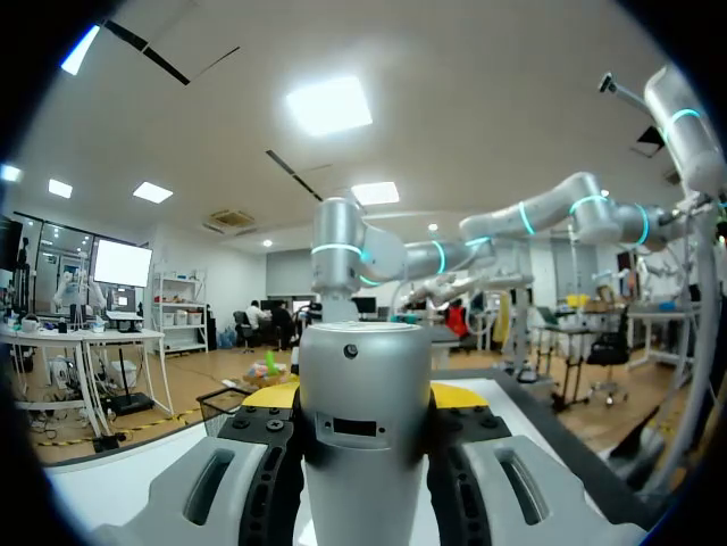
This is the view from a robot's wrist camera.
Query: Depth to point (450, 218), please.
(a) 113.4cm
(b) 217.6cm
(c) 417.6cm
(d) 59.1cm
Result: (c)
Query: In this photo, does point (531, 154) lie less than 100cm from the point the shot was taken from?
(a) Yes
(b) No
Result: (b)
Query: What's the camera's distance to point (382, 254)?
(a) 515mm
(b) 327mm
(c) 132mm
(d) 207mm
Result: (a)
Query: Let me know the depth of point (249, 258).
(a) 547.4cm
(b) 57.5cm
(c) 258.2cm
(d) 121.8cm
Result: (a)
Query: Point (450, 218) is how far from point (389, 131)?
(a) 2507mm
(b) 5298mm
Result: (a)
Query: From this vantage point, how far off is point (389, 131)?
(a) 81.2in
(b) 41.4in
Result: (a)
